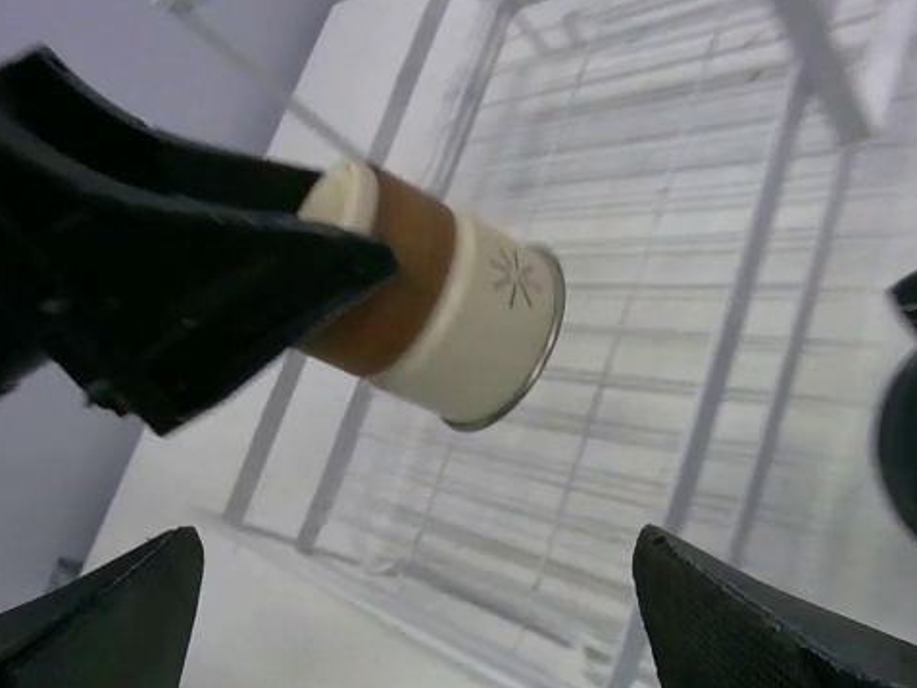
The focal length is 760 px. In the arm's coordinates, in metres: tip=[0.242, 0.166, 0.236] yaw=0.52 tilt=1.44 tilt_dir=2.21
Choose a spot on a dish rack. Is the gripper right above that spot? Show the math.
Dish rack: pixel (668, 120)
Going straight down, the gripper lands at: (807, 681)
Offset right in the image ~ 0.001 m
Offset up in the image ~ 0.321 m
Image right, in the arm's axes = (cos(yaw), sin(yaw)) = (cos(0.52), sin(0.52)) = (0.868, 0.497)
Image up, in the arm's axes = (-sin(yaw), cos(yaw)) = (-0.497, 0.868)
Move = offset right * image right + offset up * image up = 0.001 * (0.868, 0.497) + 0.321 * (-0.497, 0.868) = (-0.159, 0.279) m
New position = tip + move = (0.242, 0.166) + (-0.159, 0.279) = (0.083, 0.445) m
Length of the move = sqrt((-0.159)**2 + 0.279**2) = 0.321 m
Lined up (within 0.02 m)? 0.321 >= 0.02, so no
